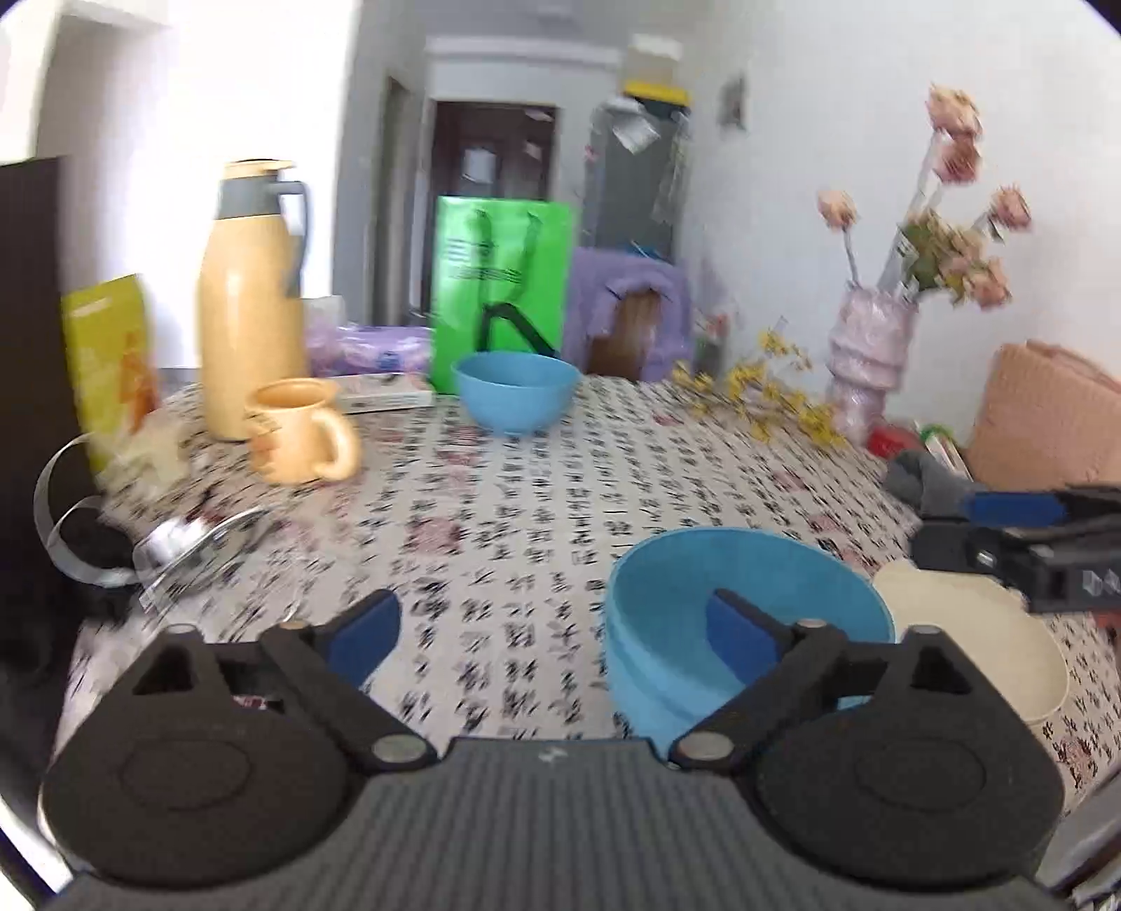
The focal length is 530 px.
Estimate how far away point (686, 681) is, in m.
0.185
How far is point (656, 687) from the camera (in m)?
0.196
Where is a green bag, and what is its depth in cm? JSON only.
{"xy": [499, 270], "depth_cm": 63.2}
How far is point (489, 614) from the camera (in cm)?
33.2
